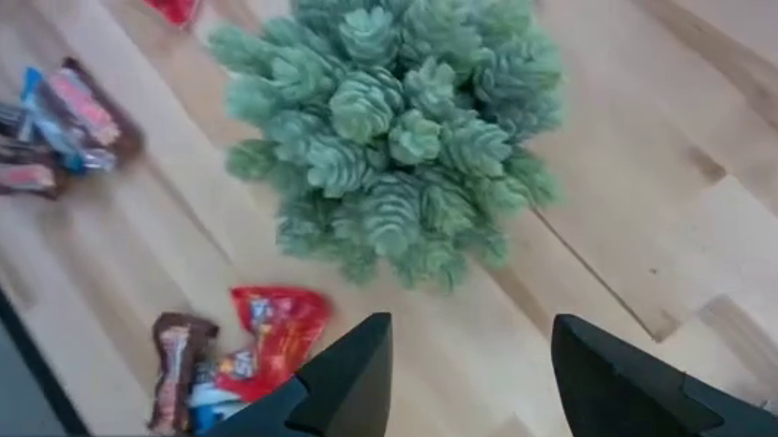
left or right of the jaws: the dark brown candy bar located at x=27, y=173 left
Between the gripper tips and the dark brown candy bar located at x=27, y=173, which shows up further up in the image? the dark brown candy bar located at x=27, y=173
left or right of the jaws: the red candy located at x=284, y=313 left
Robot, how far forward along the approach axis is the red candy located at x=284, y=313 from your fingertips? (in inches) 7.1 in
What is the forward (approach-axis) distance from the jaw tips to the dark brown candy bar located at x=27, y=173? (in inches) 10.5 in
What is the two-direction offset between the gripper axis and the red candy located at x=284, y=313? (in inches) 4.4 in left; 3.4 in down
